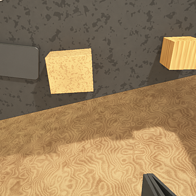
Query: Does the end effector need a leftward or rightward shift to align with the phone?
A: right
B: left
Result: B
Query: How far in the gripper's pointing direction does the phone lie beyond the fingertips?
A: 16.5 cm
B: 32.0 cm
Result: B
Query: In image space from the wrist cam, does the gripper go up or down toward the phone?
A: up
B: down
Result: A
